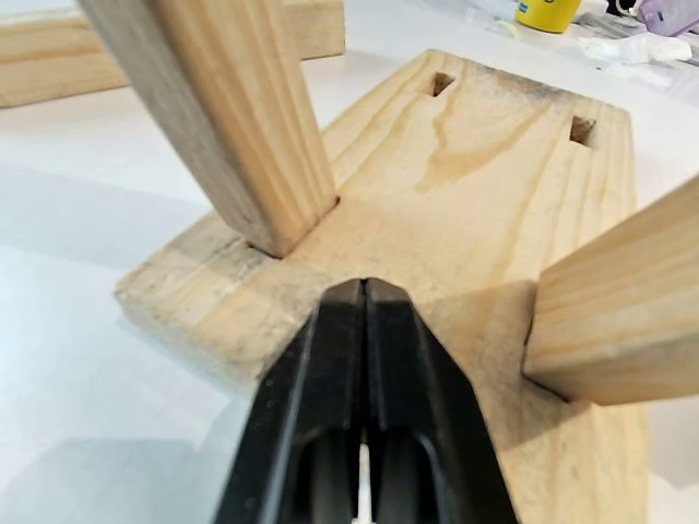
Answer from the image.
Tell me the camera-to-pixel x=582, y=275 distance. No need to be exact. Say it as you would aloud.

Nine centimetres.

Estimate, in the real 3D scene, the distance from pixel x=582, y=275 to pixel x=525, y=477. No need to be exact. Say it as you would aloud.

Five centimetres.

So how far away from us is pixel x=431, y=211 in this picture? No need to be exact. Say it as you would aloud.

Thirteen centimetres.

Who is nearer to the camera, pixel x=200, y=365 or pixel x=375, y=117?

Pixel x=200, y=365.

